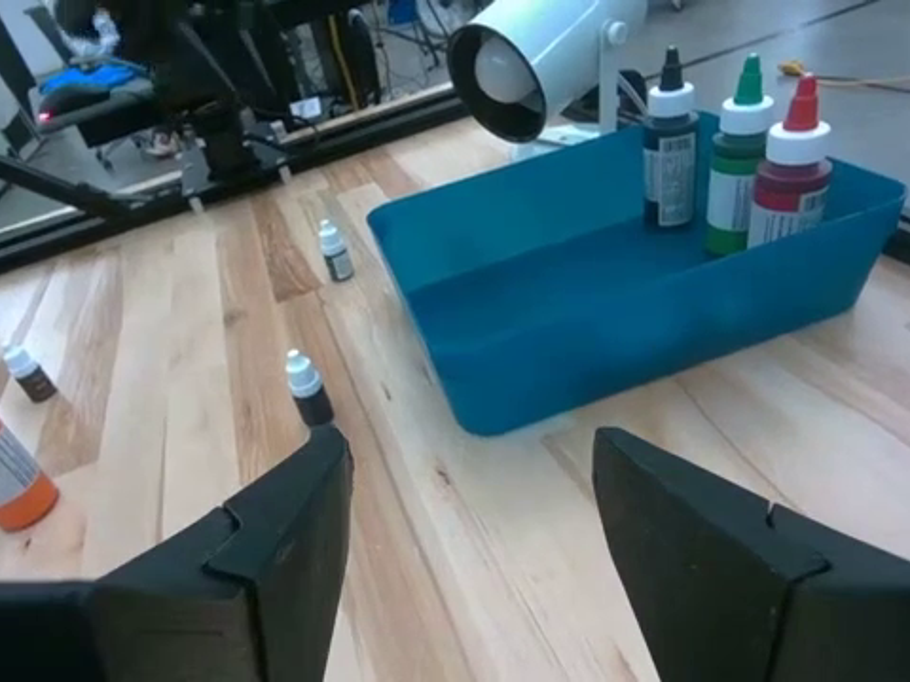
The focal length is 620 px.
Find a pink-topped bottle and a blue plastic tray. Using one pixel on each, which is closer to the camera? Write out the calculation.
Pink-topped bottle: pixel (795, 171), depth ≈ 31.1 cm
Blue plastic tray: pixel (579, 271), depth ≈ 43.2 cm
Depths: 31.1 < 43.2
Closer to the camera: pink-topped bottle
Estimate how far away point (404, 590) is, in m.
0.26
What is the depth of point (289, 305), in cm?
48.3
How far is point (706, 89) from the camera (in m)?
3.05
